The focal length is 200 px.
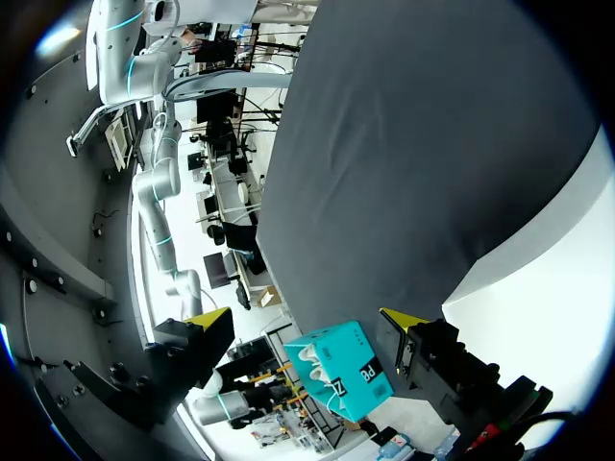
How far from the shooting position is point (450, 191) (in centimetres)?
24.3

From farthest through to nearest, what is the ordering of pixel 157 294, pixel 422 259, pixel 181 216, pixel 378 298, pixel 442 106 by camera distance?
pixel 181 216 > pixel 157 294 > pixel 378 298 > pixel 422 259 > pixel 442 106

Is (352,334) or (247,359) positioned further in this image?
(247,359)

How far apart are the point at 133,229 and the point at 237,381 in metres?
3.190

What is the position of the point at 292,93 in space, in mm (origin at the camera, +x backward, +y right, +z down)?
(-520, -41, -443)

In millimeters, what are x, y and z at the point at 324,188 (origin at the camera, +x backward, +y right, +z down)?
(-524, 49, -124)

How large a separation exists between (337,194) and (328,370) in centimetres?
45.2

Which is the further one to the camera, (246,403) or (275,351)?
(275,351)

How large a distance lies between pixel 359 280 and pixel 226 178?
4.339 metres

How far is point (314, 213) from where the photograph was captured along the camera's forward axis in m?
0.600

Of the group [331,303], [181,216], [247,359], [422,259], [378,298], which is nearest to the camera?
[422,259]

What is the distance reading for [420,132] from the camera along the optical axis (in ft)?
0.833

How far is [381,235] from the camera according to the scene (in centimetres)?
39.4

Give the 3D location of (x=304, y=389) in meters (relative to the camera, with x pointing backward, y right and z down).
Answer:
(-2.704, -0.026, 2.595)

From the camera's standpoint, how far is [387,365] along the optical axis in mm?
452

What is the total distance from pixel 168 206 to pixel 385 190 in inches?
173.05

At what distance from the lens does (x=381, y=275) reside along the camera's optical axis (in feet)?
1.380

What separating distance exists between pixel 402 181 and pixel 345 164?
15.3cm

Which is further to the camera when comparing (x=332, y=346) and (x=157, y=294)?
(x=157, y=294)

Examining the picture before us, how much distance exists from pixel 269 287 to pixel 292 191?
2.317 metres

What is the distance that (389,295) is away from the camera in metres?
0.409

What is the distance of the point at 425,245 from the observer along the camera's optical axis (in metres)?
0.307

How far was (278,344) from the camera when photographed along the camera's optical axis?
3001 mm
